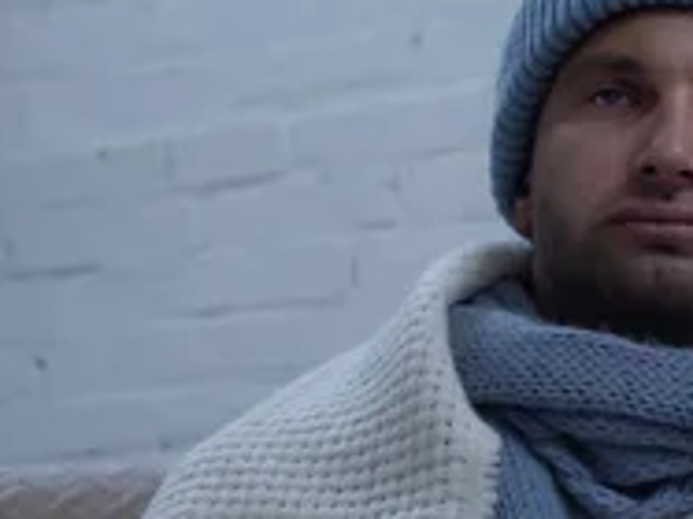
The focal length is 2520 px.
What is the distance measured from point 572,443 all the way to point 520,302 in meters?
0.17

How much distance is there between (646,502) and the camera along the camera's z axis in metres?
1.48

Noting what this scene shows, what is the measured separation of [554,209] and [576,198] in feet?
0.07

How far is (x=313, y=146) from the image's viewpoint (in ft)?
8.13

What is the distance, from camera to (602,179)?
1583 millimetres

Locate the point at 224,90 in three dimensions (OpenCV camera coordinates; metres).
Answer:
(-0.12, -0.17, 2.53)

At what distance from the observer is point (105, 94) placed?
2.57m

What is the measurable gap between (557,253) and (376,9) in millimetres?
904

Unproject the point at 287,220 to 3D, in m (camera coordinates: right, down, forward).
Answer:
(-0.06, -0.04, 2.47)

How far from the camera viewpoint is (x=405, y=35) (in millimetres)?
2454

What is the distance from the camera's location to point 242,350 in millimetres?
2474

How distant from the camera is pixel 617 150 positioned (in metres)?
1.59

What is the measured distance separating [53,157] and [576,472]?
3.93 feet

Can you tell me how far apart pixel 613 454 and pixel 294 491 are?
0.19 meters

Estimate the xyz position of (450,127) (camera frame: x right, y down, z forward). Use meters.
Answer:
(0.10, -0.13, 2.42)

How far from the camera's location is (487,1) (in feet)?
7.94

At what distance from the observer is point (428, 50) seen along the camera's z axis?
2.44m

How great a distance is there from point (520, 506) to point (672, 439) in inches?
3.9
